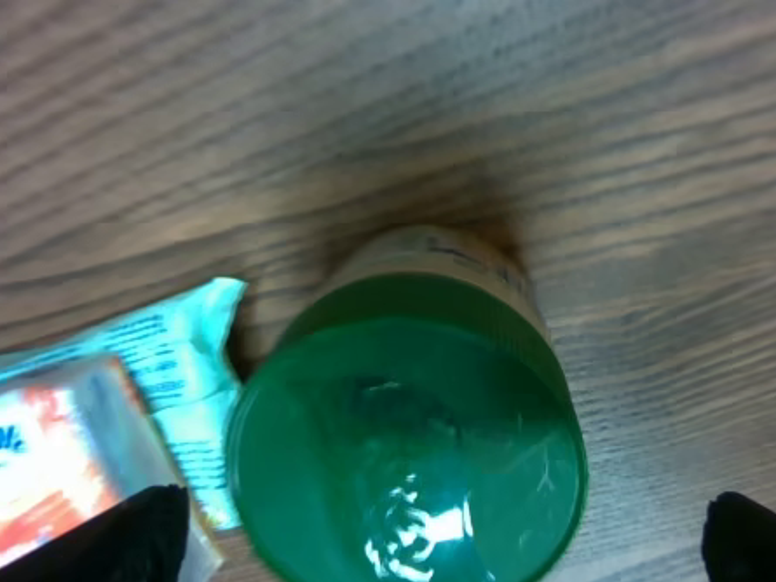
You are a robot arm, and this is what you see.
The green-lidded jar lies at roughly 9 centimeters from the camera.
